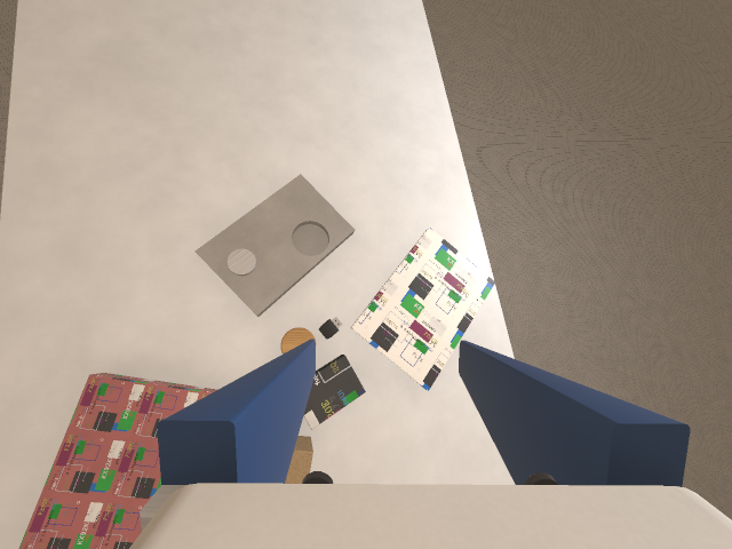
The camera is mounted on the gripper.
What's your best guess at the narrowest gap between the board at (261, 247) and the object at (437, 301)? 8 centimeters
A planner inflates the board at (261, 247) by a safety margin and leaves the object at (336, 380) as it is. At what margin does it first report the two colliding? 10 centimeters
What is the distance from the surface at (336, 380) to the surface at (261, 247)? 20 centimeters
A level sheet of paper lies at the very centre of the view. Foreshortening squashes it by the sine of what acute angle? 71 degrees
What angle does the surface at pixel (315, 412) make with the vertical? 90 degrees
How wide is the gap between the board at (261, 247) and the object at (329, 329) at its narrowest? 7 centimeters
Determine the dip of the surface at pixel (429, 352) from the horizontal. 0 degrees
